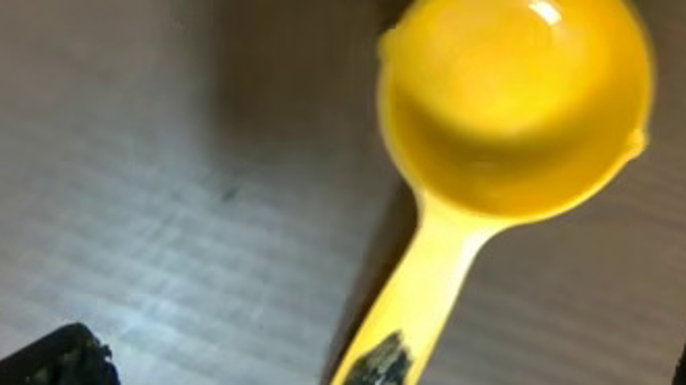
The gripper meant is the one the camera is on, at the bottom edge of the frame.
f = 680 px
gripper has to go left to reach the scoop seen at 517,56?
No
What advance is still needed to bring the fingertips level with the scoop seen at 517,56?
10.7 centimeters
